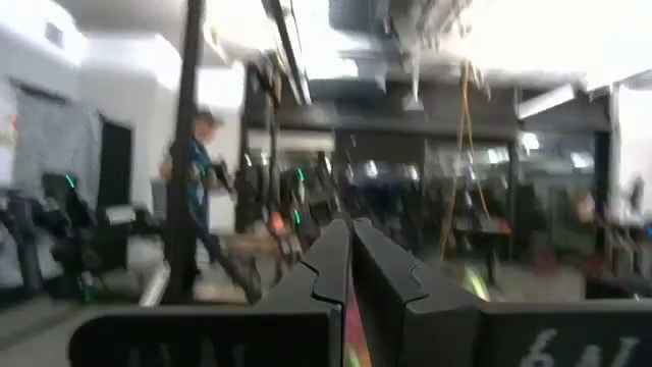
Of the two, the spot at pixel (194, 241) and the spot at pixel (486, 136), which is closest to the camera?
Answer:
spot at pixel (194, 241)
Given the spot at pixel (389, 112) and the spot at pixel (426, 29), return the one farther from the camera.
Answer:
spot at pixel (389, 112)
Identify whichever of the spot at pixel (116, 137) and the spot at pixel (548, 216) lies farther from the camera.
Answer:
spot at pixel (548, 216)
How much distance separates the camera from the spot at pixel (622, 98)? Report lengths in meters. Just the number.
Answer:
4.14
Kindly provide the distance between the spot at pixel (486, 136) and the spot at pixel (622, 98). Report lengths in meters. Just the number.
Answer:
1.62
